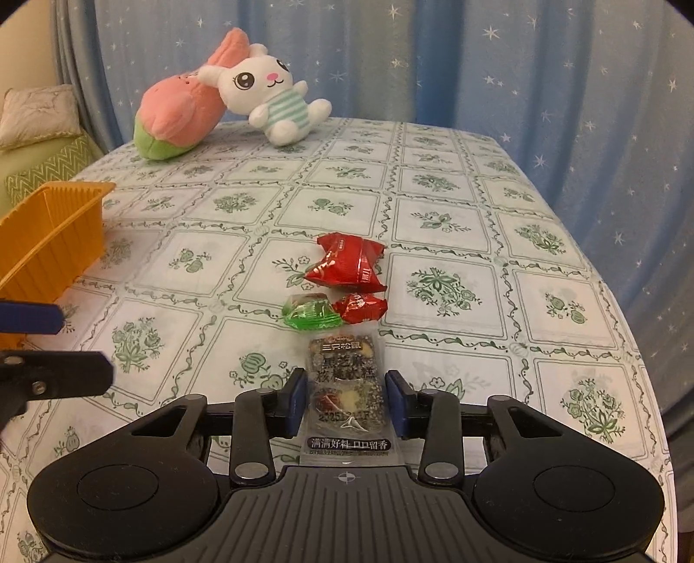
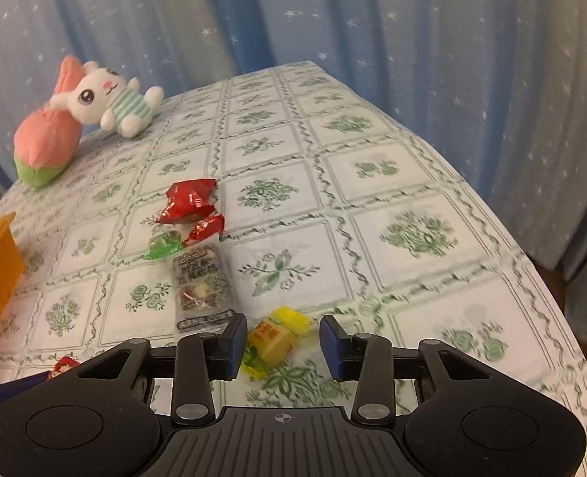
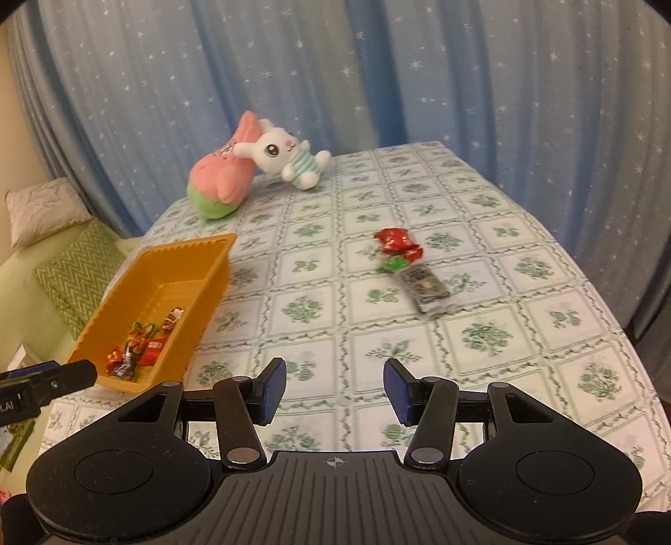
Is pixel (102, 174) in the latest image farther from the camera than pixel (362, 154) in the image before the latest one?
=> yes
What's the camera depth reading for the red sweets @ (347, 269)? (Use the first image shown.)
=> 0.202 m
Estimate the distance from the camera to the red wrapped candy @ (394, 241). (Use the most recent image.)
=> 0.409 m
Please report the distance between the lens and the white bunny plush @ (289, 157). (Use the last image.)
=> 0.604 m
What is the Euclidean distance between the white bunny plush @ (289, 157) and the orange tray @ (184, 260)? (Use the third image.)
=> 0.301 m
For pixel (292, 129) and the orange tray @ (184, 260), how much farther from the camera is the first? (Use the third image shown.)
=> 0.372 m
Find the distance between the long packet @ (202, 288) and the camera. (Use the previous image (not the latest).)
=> 0.183 m
